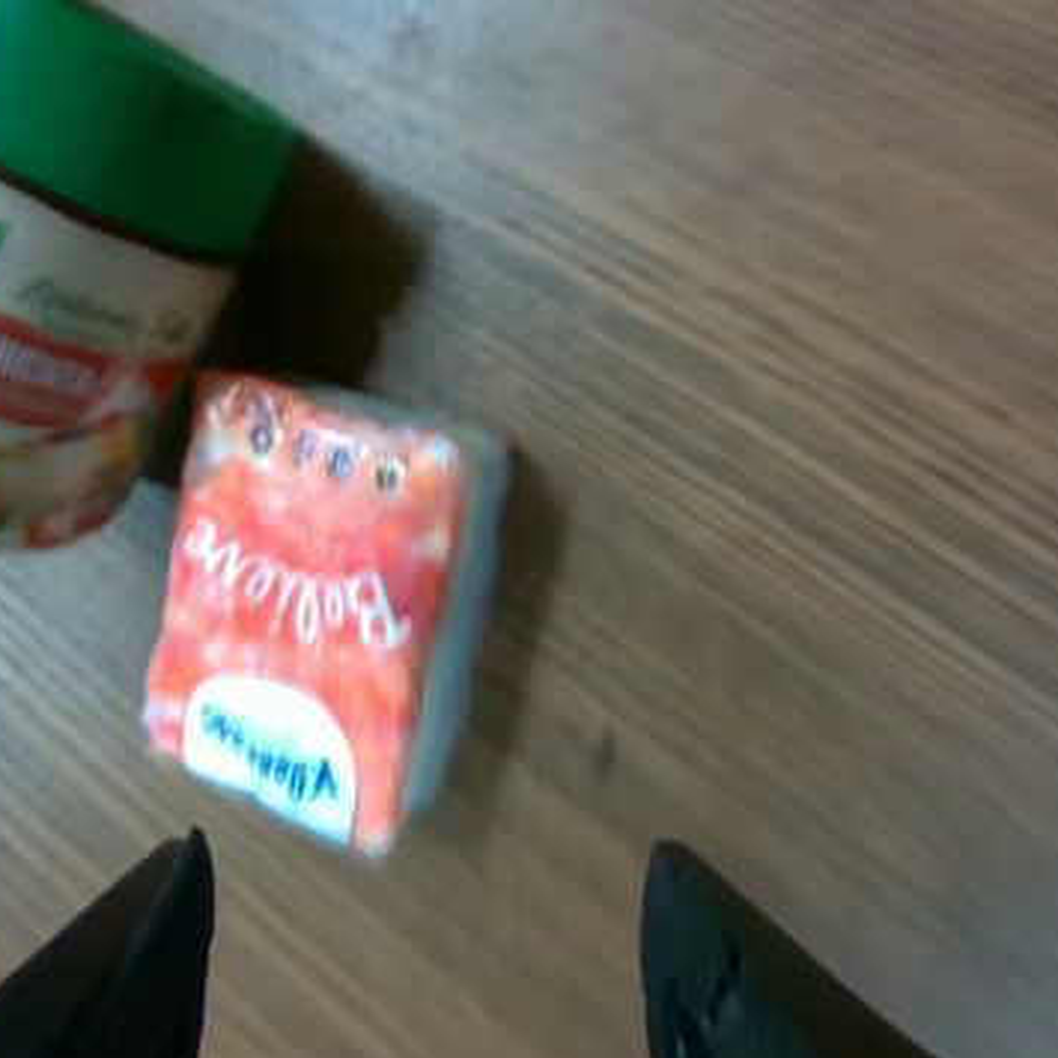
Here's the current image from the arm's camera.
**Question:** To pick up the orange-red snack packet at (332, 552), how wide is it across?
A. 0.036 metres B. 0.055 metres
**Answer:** B. 0.055 metres

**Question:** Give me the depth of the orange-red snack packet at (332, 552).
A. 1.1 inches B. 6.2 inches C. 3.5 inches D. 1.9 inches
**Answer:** B. 6.2 inches

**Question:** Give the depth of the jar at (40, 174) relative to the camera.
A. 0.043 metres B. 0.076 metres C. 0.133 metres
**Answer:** C. 0.133 metres

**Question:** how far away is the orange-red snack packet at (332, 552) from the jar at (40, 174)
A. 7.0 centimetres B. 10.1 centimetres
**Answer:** A. 7.0 centimetres

